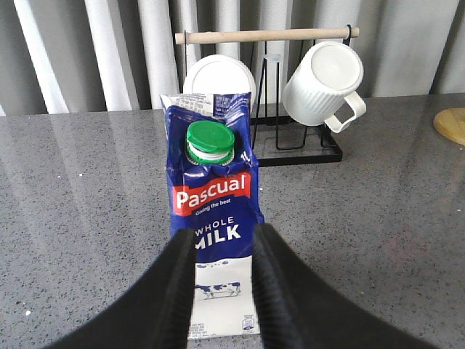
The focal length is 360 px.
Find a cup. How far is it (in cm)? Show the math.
Pixel: (325, 80)
Edges: (308, 125), (354, 52)
Apparent size = sqrt((354 - 308)^2 + (125 - 52)^2) = 86 px
Actual size ≈ 11.1 cm
Distance = focal length * actual size / apparent size = 360 * 11.1 / 86 = 46.5 cm
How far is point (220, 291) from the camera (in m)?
0.267
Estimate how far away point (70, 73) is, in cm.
62.1
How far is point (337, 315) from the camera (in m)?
0.067
